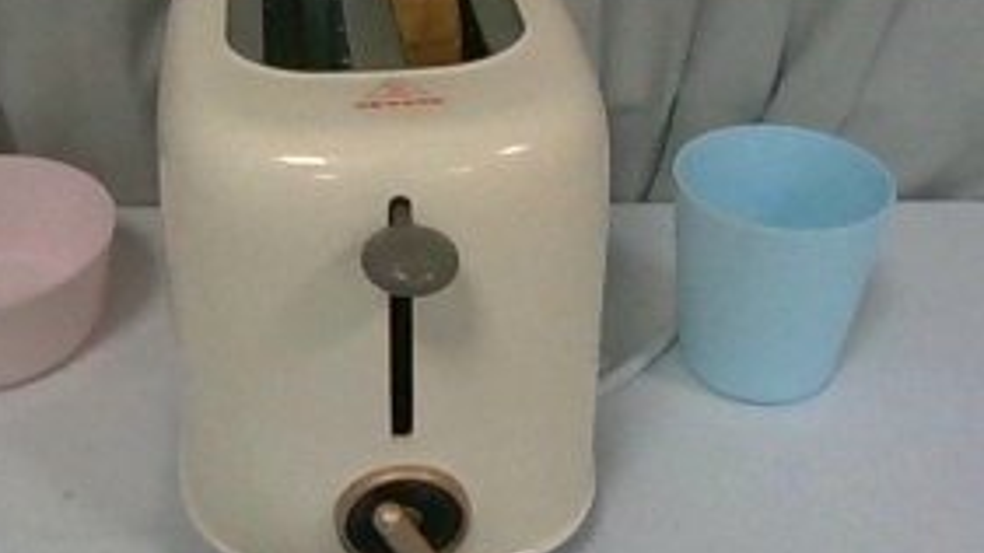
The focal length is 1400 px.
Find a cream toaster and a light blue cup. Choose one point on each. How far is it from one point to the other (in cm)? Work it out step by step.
Cream toaster: pixel (379, 225), depth: about 35.9 cm
Light blue cup: pixel (747, 285), depth: about 48.1 cm
Gap across the image: about 13.5 cm
Depth gap = 48.1 - 35.9 = 12.2 cm
Total distance = sqrt(gap across the image^2 + depth gap^2) = sqrt(13.5^2 + 12.2^2) = 18.2 cm
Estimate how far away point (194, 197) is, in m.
0.375
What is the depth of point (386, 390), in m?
0.382
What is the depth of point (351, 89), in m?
0.381
